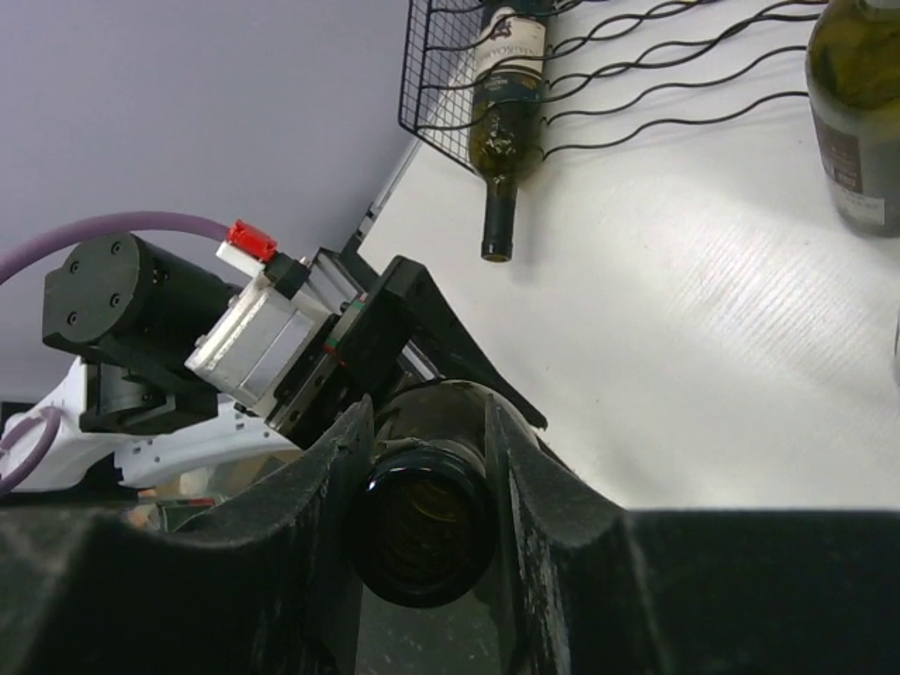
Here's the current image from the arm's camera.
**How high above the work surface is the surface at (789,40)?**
About 0.0 inches.

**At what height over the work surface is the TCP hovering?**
About 13.9 inches.

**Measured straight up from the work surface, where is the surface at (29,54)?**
About 14.4 inches.

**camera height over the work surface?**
About 18.5 inches.

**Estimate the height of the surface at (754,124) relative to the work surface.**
About 0.0 inches.

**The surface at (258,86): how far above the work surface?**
About 7.3 inches.

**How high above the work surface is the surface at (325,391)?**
About 11.4 inches.

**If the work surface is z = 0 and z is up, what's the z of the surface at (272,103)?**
About 6.4 inches.

